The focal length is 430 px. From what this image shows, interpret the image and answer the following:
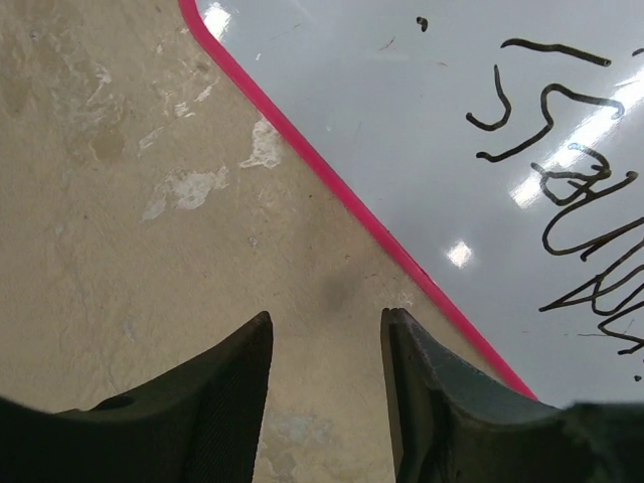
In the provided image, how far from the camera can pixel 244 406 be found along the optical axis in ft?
0.352

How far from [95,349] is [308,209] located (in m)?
0.124

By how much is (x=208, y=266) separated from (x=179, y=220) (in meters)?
0.022

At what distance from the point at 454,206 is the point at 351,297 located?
5.7cm

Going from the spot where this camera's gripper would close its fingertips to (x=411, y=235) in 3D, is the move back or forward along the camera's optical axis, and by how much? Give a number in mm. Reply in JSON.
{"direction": "forward", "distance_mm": 20}

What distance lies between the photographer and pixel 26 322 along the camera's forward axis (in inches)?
8.20

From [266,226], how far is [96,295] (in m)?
0.086

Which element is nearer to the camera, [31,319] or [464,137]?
[464,137]

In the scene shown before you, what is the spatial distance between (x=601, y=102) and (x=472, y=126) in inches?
1.77

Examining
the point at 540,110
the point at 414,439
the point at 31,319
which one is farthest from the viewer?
the point at 31,319

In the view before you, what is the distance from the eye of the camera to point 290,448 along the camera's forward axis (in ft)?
0.709

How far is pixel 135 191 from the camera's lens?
0.180m

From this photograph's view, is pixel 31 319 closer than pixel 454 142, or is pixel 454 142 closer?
pixel 454 142

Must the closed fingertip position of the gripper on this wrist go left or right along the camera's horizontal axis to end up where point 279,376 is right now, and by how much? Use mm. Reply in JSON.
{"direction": "left", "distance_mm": 24}

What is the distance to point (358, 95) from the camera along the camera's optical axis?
0.154 m

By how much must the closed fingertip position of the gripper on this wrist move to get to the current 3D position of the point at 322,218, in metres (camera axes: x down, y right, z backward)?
(-0.035, -0.004, -0.026)

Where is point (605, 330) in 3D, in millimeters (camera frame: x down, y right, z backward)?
(37, 119, -171)

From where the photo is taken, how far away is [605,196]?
0.153 meters

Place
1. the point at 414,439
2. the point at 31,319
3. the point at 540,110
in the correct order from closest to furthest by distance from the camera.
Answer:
1. the point at 414,439
2. the point at 540,110
3. the point at 31,319

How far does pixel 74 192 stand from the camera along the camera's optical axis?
0.184 metres

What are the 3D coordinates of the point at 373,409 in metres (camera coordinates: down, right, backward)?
(0.079, 0.025, -0.202)

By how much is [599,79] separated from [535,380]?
12.5 centimetres

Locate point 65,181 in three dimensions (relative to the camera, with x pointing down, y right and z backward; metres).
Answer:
(-0.024, -0.103, -0.183)

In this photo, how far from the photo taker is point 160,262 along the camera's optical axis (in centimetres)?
18.9

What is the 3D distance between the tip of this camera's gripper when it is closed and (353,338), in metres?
0.047

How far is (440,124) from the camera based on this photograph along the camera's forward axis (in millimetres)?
153

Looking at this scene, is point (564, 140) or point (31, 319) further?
point (31, 319)
